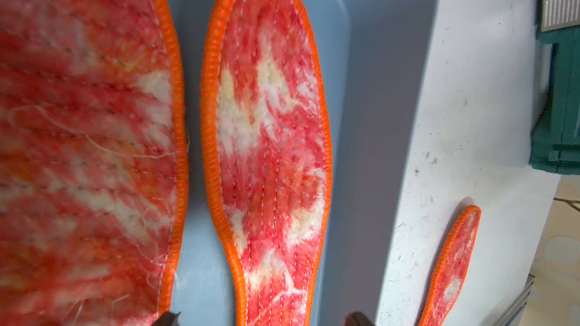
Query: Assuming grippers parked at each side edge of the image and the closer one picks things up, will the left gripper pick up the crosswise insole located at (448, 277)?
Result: No
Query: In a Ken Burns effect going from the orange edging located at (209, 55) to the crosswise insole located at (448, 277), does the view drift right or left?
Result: Right
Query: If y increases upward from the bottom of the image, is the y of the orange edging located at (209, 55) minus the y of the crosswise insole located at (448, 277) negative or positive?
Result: Positive
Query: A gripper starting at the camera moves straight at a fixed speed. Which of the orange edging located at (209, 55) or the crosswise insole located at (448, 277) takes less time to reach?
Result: The orange edging
